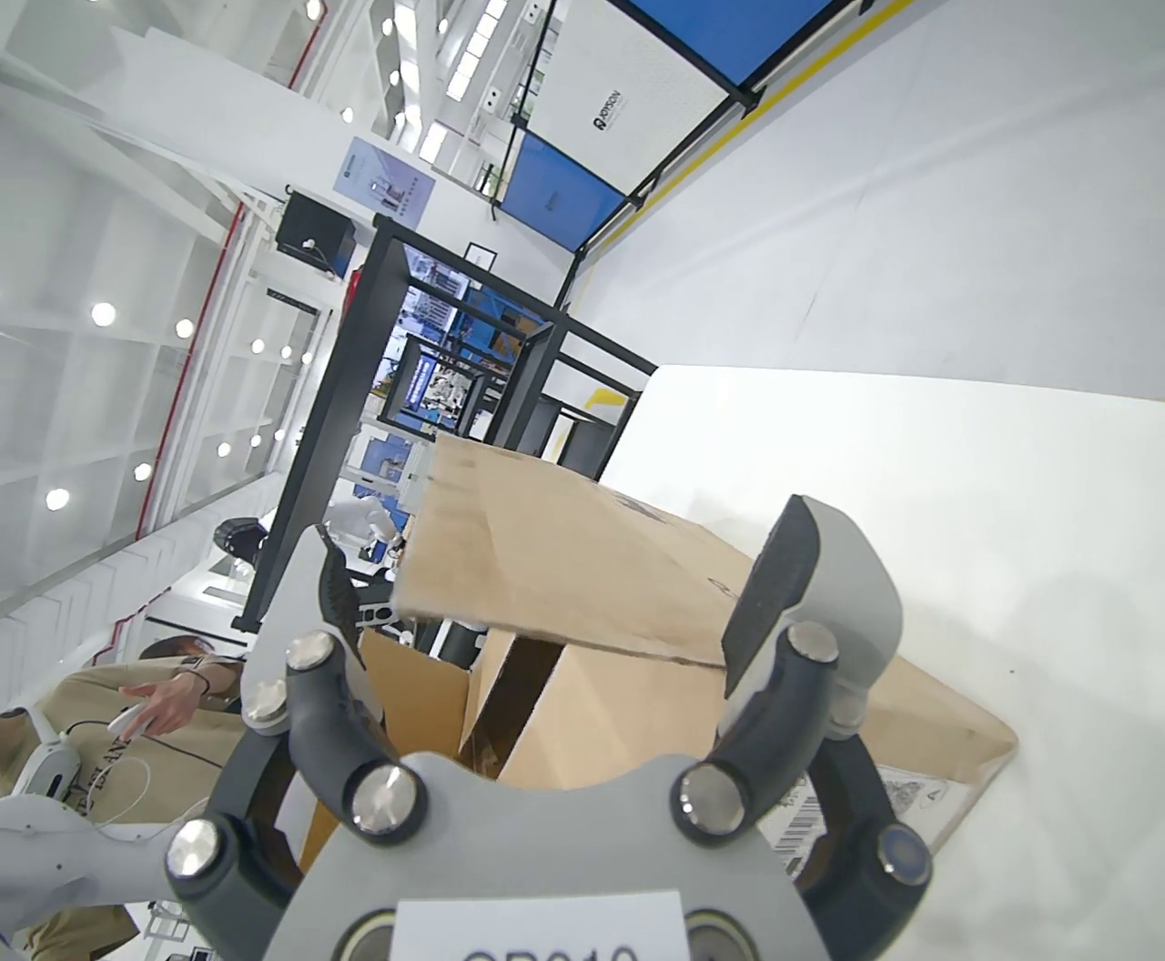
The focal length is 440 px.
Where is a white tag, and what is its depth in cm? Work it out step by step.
Pixel: (612, 925)
Opposite edges: (395, 925), (684, 925)
Span in the image = 684 − 395 = 289 px
Real span ≈ 3.5 cm
Distance from the camera = focal length × real span / span in the image = 440 × 3.5 / 289 = 5.3 cm
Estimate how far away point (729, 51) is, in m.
2.07
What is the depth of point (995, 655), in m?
0.21
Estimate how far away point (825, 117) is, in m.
1.58
